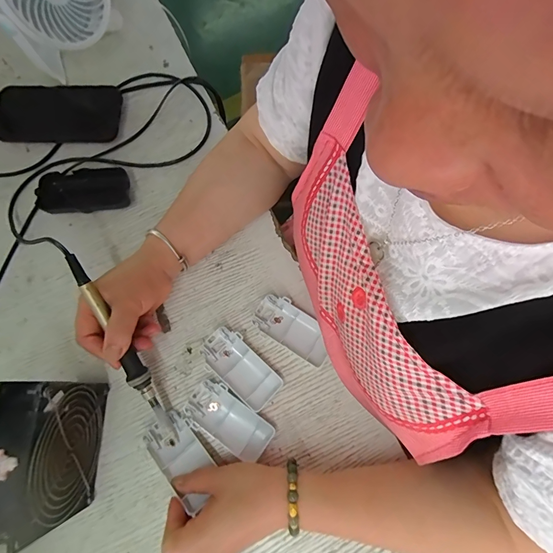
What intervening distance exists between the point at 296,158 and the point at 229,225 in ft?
0.35

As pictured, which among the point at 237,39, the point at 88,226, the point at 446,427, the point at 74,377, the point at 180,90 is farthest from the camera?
the point at 237,39

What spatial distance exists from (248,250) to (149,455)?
9.61 inches

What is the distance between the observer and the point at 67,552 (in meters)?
0.36

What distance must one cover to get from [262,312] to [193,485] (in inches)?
7.31

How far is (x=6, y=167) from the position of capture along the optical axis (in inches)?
18.35

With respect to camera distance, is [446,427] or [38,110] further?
[38,110]

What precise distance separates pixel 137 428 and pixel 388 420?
0.856 ft

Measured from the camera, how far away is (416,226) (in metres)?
0.23

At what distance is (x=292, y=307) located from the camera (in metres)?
0.42

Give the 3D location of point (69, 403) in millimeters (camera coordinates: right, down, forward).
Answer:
(-184, 113, 325)

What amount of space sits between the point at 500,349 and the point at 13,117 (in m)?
0.59

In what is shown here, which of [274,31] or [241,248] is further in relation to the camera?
[274,31]

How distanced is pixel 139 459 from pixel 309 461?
178 millimetres

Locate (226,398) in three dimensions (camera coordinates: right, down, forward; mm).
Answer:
(-55, 132, 395)

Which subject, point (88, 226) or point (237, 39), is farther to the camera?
point (237, 39)

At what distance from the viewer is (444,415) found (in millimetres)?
245

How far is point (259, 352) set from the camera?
1.355 ft

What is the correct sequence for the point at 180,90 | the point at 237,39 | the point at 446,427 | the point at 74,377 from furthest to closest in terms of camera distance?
the point at 237,39 > the point at 180,90 > the point at 74,377 > the point at 446,427

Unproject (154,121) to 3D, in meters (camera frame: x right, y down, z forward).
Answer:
(-0.165, -0.209, 0.493)

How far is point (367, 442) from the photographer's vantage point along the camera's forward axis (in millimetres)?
387

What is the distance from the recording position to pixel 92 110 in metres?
0.54

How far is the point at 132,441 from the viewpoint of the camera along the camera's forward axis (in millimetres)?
384
